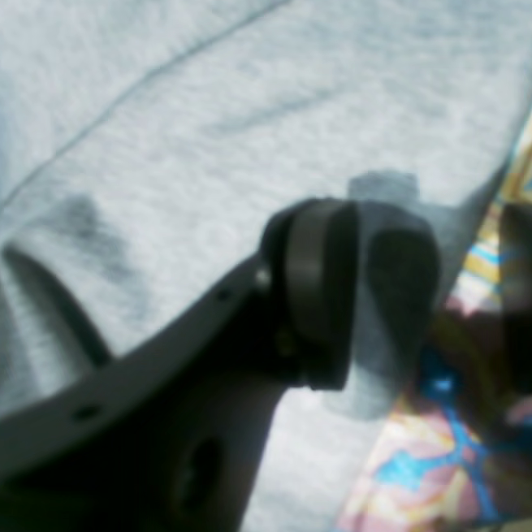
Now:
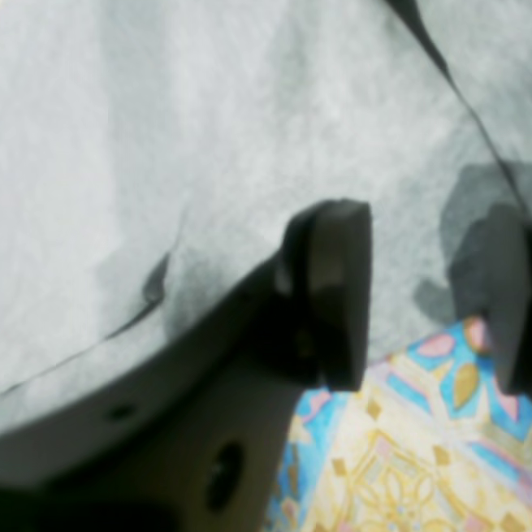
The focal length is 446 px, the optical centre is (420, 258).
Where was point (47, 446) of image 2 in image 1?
on the gripper
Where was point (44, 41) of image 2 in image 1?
out of view
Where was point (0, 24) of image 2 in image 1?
out of view
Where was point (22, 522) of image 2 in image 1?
on the gripper
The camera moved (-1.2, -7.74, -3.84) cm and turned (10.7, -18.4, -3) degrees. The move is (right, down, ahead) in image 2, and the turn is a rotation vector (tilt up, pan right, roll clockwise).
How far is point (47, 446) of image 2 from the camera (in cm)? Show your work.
In image 1: it moves with the camera, so can't triangulate
Depth ≈ 4.9 cm
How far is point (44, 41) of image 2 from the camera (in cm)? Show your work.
In image 1: out of view, so can't triangulate
Depth ≈ 33.8 cm
